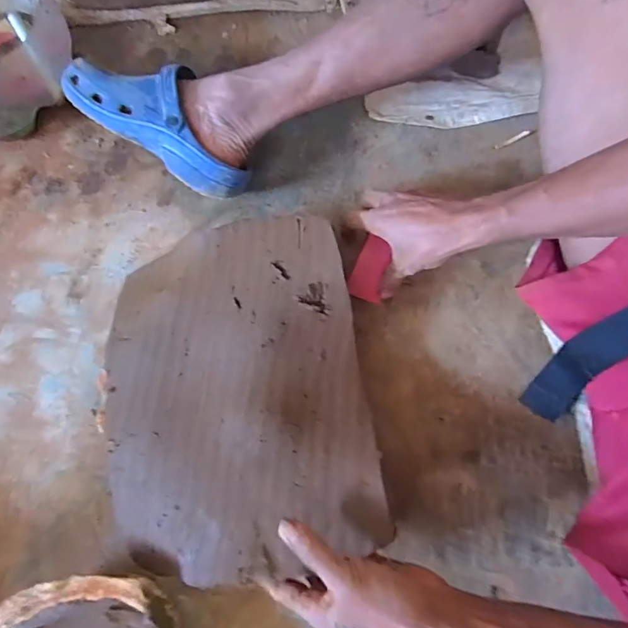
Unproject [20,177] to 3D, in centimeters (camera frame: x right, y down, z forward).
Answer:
(-39.8, -18.5, 54.2)

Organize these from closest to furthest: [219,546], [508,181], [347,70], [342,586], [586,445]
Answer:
[342,586] → [219,546] → [347,70] → [586,445] → [508,181]

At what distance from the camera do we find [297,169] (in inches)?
22.42

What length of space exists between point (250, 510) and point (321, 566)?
0.082 meters

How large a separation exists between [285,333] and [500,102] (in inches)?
17.22

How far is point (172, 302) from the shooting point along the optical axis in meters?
0.454

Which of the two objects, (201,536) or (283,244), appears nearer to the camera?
(201,536)

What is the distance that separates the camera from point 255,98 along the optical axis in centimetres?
47.5

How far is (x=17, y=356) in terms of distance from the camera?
1.612 ft

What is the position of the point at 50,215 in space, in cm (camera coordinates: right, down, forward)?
(-34.6, -13.0, 53.5)

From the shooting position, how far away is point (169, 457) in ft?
1.391

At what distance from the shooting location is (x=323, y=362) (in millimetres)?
462

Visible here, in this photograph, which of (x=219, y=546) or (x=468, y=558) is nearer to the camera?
(x=219, y=546)

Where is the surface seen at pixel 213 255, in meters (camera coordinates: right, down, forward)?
(-0.111, -0.064, 0.466)

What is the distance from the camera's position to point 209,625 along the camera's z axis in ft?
1.439

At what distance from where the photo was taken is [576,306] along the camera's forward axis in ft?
1.432

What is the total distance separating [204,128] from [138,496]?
0.389 m

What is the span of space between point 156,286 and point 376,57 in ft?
1.112

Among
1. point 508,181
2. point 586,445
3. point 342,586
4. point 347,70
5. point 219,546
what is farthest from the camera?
point 508,181

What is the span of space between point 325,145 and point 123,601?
53.8cm

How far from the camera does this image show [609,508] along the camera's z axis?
0.412m

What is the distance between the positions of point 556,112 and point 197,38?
495 mm

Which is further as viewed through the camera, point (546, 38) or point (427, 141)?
point (427, 141)
